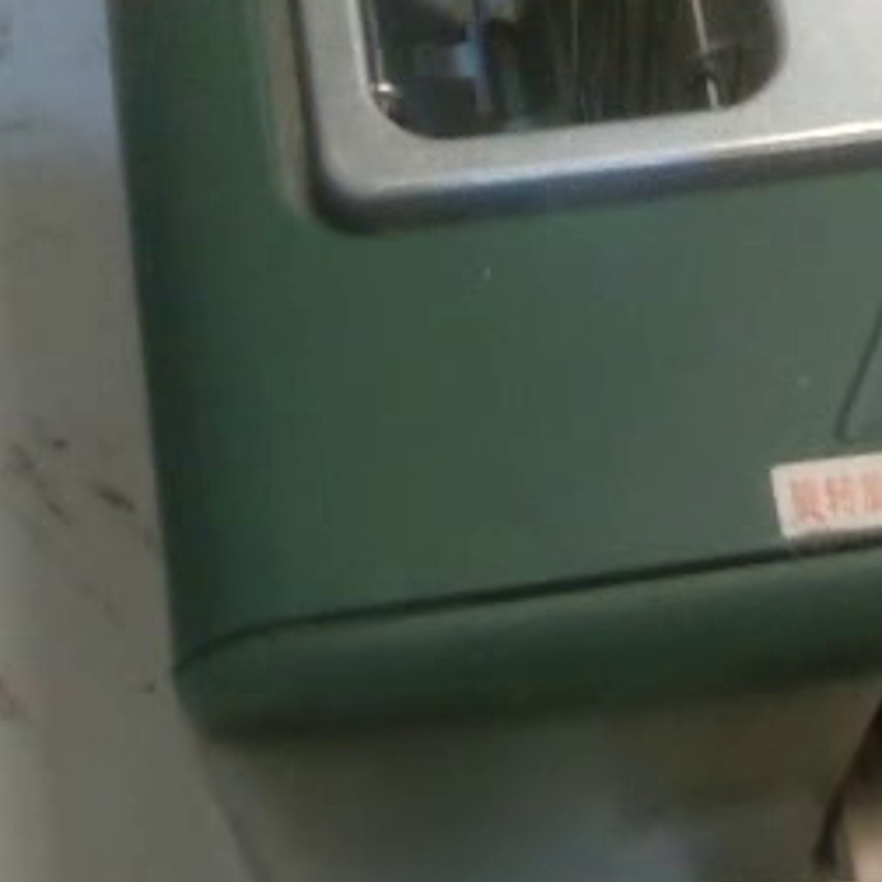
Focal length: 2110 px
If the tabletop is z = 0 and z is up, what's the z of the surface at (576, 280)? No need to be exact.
0.16 m
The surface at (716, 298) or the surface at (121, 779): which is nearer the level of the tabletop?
the surface at (121, 779)
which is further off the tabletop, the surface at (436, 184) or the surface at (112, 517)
the surface at (436, 184)
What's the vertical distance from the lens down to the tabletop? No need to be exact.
0.31 m
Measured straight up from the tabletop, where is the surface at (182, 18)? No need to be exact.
0.15 m
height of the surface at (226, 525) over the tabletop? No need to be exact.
0.15 m
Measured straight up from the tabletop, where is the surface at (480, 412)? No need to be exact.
0.16 m
